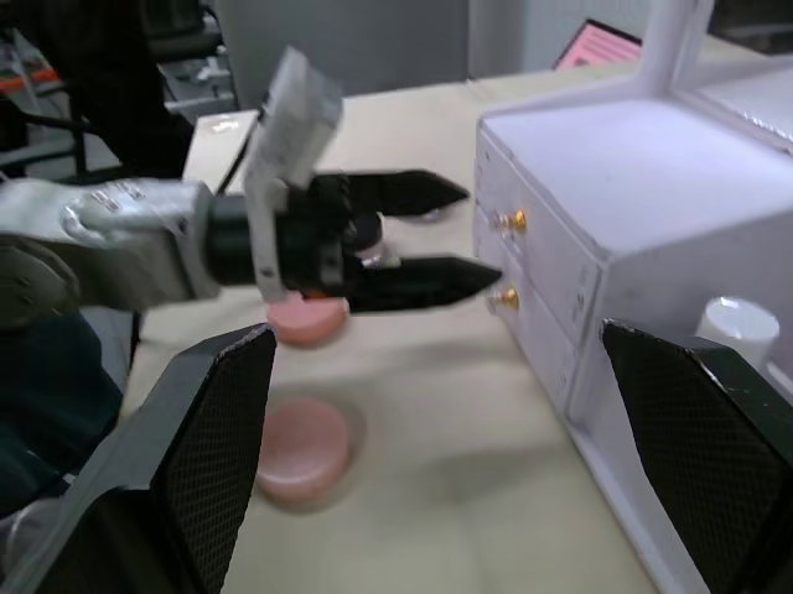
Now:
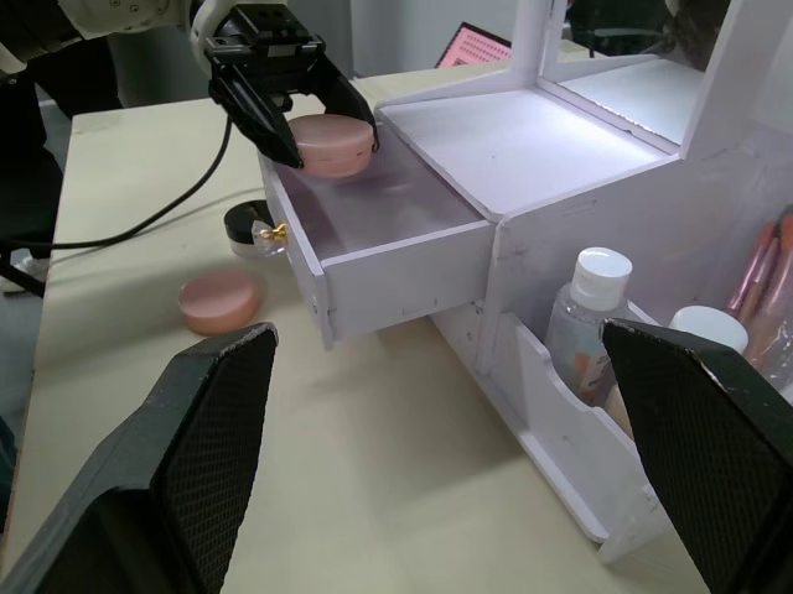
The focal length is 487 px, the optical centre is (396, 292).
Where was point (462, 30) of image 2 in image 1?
[587, 27]
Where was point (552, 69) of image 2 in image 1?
[689, 74]
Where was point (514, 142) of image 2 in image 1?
[635, 162]
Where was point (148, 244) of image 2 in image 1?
hidden
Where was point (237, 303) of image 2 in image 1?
[323, 313]
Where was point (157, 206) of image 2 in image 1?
hidden
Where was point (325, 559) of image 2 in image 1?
out of view
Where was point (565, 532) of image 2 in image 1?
out of view
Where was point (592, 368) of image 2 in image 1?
hidden
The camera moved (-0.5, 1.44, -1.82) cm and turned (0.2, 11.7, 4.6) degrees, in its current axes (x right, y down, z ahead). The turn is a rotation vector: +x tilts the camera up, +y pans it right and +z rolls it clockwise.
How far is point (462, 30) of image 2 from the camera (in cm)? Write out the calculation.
In image 1: (587, 27)
Lens distortion: small
Corrected for the turn = (587, 27) rotated by (-0.2, -11.7, -4.6) degrees = (459, 33)
Shift in x = 459 - 462 = -3 px, too small to triangulate
Depth ≈ 115.7 cm
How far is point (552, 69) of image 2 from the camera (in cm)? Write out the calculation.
In image 1: (689, 74)
Lens distortion: small
Corrected for the turn = (689, 74) rotated by (-0.2, -11.7, -4.6) degrees = (551, 78)
Shift in y = 78 - 69 = 9 px, too small to triangulate
Depth ≈ 36.2 cm
